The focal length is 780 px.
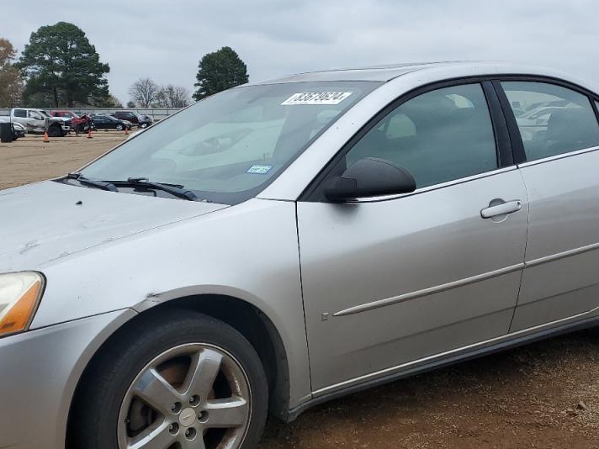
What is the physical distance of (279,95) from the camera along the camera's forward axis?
3.69m

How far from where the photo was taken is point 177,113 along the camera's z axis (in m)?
4.14

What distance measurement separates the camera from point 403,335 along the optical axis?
3122 mm

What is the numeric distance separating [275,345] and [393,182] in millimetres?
729

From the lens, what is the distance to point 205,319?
8.57 feet

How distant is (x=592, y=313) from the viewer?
3.87 m

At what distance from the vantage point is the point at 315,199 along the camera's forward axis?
115 inches

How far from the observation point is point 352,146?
310 centimetres

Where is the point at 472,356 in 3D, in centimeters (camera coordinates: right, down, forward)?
(76, 59, 343)

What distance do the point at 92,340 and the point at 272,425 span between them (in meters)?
1.20

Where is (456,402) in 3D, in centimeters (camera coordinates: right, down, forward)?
(73, 82, 358)

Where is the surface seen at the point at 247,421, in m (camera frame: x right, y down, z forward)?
(-0.18, 0.70, 2.72)

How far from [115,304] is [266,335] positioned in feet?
2.20

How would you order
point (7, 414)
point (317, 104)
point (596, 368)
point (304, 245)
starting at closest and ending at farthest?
point (7, 414)
point (304, 245)
point (317, 104)
point (596, 368)

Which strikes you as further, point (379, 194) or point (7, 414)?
point (379, 194)

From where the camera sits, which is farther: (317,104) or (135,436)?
(317,104)

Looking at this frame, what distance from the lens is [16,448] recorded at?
232cm

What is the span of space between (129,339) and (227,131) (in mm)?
1364

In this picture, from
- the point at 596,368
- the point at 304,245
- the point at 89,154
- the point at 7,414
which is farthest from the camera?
the point at 89,154

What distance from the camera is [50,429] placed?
2.34 metres

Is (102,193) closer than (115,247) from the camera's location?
No

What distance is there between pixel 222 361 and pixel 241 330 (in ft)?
0.88

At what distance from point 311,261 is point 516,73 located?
1.61 m
